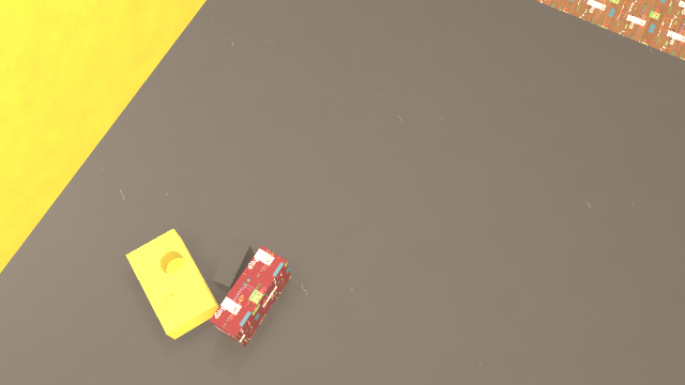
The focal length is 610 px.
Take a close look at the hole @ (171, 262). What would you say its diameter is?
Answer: 0.040 metres
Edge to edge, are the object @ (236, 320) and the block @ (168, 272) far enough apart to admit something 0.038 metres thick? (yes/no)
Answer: No
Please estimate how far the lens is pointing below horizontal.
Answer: 68 degrees
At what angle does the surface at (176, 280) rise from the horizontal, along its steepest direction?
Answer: 0 degrees
